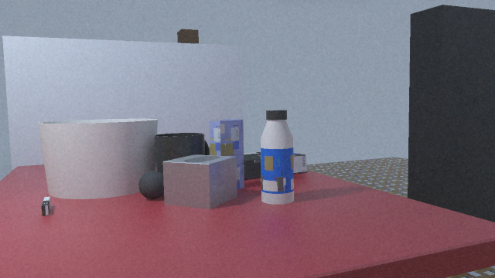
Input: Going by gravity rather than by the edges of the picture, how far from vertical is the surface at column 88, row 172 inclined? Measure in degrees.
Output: 4 degrees
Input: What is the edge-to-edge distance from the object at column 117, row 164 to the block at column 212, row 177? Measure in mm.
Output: 83 mm
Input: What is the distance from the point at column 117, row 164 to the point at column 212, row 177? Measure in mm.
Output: 172 mm
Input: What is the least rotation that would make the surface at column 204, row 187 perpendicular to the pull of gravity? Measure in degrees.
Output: 90 degrees
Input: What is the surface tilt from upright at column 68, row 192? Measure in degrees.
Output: 5 degrees
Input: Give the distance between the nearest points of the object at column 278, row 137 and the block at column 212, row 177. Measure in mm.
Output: 43 mm
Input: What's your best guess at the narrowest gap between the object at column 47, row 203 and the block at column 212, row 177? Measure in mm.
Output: 150 mm
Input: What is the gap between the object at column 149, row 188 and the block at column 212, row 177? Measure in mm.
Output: 14 mm
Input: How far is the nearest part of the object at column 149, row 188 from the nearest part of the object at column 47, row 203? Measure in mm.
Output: 120 mm
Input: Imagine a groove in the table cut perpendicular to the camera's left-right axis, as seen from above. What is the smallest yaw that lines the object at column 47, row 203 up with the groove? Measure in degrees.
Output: 23 degrees
